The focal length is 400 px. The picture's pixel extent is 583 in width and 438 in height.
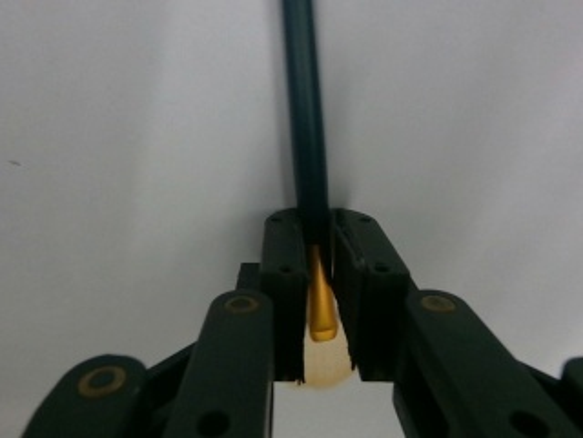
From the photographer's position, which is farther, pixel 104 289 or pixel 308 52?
pixel 104 289

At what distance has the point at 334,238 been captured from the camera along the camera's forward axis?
86mm

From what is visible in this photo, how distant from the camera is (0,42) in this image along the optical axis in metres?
0.078

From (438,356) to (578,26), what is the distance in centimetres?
8.3

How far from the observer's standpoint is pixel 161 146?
91 mm

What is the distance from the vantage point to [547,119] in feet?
0.322

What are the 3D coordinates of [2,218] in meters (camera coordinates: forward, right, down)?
(0.094, -0.070, 0.000)

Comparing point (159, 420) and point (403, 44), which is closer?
point (159, 420)

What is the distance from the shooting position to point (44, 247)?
0.098 metres

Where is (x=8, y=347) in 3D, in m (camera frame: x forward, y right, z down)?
(0.111, -0.081, 0.037)

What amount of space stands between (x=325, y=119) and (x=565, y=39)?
57 mm

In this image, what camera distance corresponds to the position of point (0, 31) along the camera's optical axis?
7.7cm

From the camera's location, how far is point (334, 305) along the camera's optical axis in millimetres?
94

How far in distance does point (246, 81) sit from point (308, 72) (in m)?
0.014

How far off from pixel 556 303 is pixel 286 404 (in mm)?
93

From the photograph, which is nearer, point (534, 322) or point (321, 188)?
point (321, 188)

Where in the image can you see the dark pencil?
(305,110)

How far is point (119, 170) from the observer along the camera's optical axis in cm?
9.2
